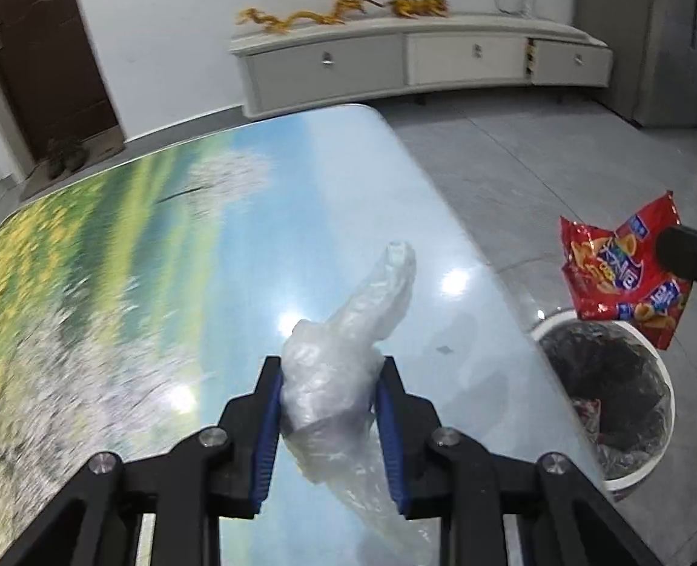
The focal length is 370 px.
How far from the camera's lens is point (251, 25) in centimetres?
120.7

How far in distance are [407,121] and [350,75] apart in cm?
30.3

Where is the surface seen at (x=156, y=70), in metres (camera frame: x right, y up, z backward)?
(-0.811, 0.903, -1.240)

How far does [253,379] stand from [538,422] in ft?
0.528

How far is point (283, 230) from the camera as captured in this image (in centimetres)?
28.7

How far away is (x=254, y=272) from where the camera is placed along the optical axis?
0.261 metres

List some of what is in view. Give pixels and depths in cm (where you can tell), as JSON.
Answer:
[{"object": "bench", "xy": [92, 285], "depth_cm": 26.8}, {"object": "black bag", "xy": [638, 394], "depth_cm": 36.5}, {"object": "golden dragon ornament", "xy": [310, 16], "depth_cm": 116.5}, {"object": "white low cabinet", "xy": [420, 55], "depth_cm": 122.4}, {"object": "crumpled clear plastic bag", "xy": [353, 339]}]

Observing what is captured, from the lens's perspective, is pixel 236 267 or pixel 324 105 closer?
pixel 236 267

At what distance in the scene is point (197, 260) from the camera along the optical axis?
10.78 inches

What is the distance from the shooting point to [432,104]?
149.3cm

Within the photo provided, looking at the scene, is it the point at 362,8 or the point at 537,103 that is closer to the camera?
the point at 362,8

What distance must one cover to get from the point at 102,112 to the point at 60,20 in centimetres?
69.9

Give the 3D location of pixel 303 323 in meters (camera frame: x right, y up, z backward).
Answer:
(-0.014, -0.013, -0.114)

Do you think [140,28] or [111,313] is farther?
[140,28]

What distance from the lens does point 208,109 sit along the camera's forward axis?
1452 mm

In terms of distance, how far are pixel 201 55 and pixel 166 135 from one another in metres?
0.415

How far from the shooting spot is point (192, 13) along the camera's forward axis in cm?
110.5

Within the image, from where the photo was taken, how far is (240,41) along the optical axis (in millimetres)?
1138
